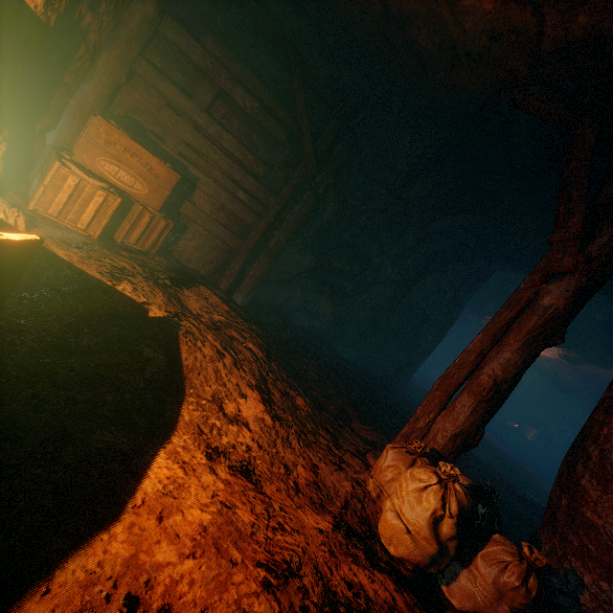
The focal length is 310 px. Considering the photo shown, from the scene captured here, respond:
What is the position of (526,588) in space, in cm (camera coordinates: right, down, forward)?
(145, 186, 202)

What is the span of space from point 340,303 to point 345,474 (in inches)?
207

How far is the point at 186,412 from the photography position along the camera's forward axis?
7.33 ft

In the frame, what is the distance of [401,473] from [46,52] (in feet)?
19.6

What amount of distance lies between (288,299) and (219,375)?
4.83 meters

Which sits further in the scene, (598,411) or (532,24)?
(532,24)

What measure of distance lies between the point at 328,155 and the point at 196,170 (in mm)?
2409

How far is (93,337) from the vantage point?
87.6 inches

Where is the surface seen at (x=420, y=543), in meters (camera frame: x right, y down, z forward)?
(0.78, 1.63, 2.11)

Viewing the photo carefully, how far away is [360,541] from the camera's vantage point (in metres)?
2.10

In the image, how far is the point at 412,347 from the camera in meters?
8.61

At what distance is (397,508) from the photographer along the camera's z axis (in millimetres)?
2289

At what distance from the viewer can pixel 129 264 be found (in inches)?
137

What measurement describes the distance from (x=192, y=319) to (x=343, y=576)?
8.27 feet

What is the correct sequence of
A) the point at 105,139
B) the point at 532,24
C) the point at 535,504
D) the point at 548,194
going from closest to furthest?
the point at 532,24, the point at 105,139, the point at 548,194, the point at 535,504

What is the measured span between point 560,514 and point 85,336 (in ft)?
13.3

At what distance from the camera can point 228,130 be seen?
5344mm

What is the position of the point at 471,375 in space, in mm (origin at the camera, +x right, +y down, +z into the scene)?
(1648, 693, 3057)

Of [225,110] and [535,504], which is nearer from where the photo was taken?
[225,110]

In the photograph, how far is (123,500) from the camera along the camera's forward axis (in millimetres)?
1394

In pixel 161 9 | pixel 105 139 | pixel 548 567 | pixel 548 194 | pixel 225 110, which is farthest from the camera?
pixel 225 110

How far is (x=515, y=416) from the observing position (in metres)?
24.5

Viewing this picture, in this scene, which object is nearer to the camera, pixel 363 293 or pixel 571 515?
pixel 571 515
